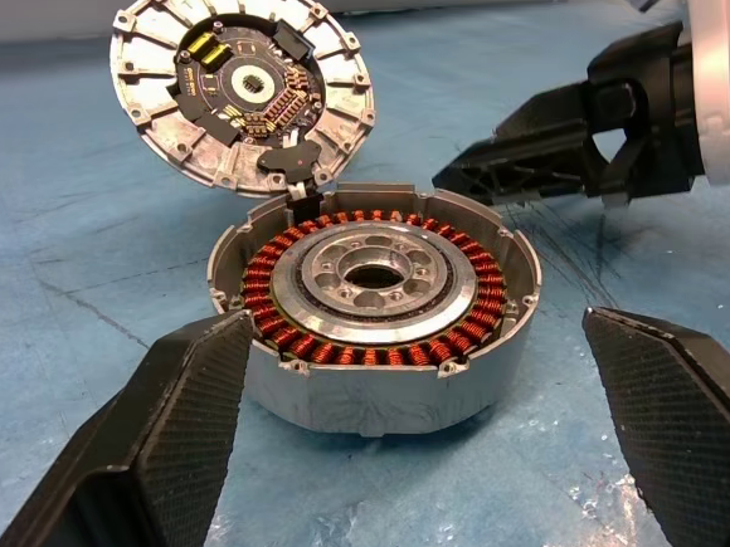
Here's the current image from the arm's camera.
Query: quick q: the point at x=139, y=23 farther from cam than the point at x=590, y=420? Answer in JSON.
Result: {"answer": true}
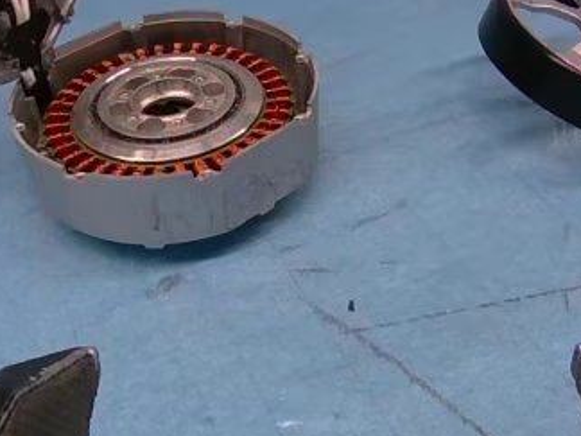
Query: quick q: the point at x=418, y=131 farther from cam than the point at x=574, y=232? Answer in JSON.
Result: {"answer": true}
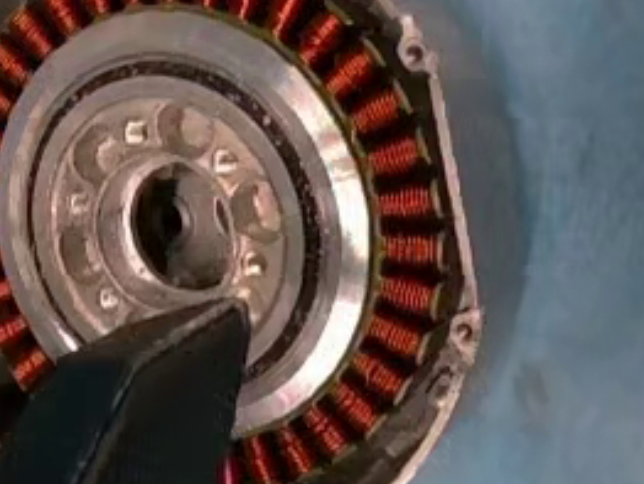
Query: quick q: the point at x=365, y=180 farther from cam than the point at x=529, y=409? Answer in JSON.
Result: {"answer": false}
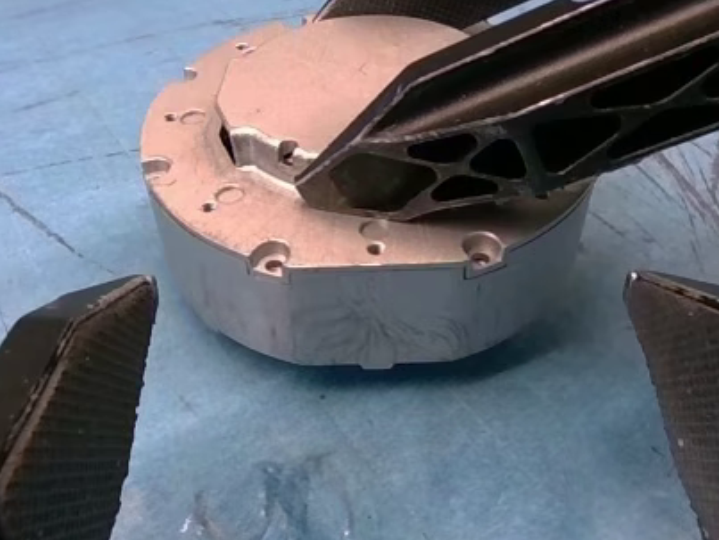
Query: quick q: the point at x=580, y=403 farther from cam than the point at x=107, y=533? Answer in JSON.
Result: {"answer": true}
